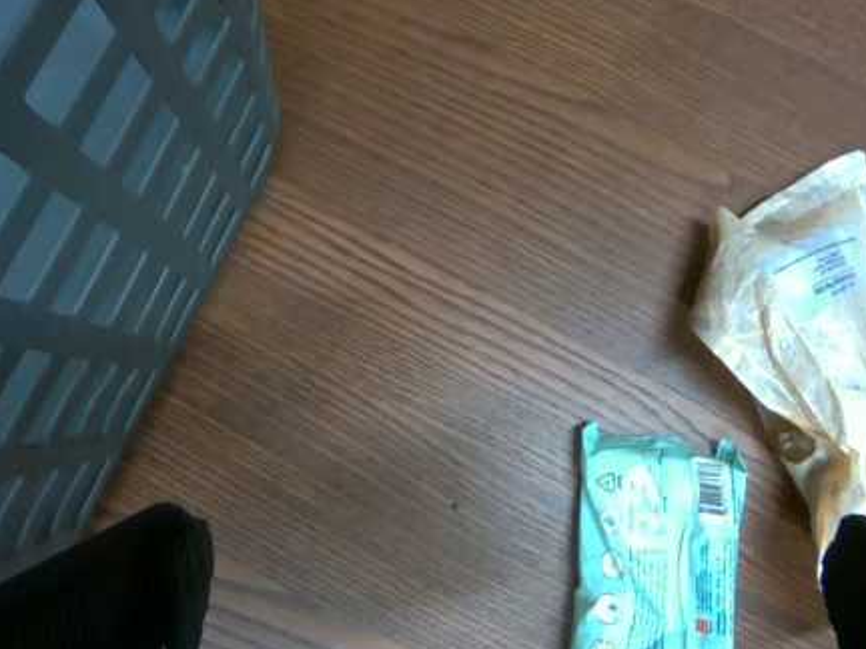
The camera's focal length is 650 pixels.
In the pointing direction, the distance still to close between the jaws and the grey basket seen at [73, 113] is 3.0 inches.
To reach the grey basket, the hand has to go left.
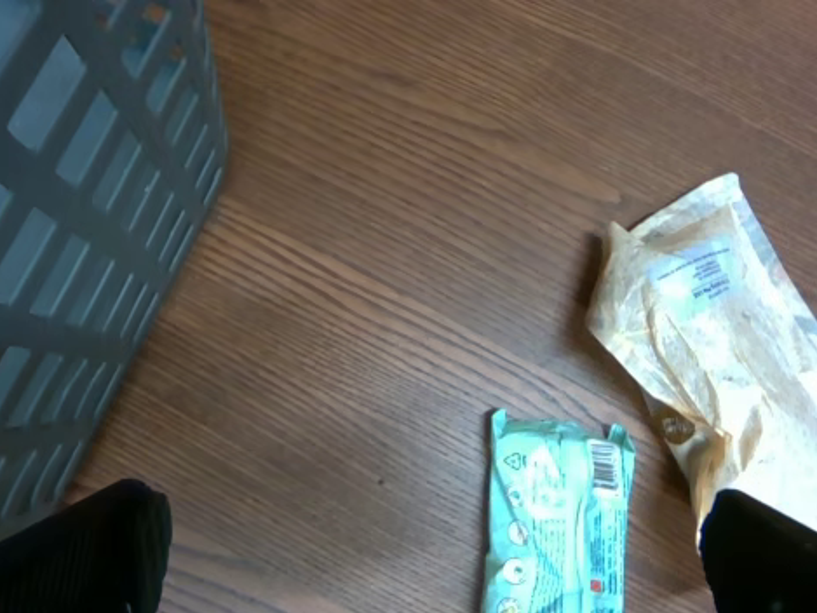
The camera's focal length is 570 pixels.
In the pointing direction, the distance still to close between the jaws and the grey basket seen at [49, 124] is 2.9 inches.
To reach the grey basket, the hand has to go left.
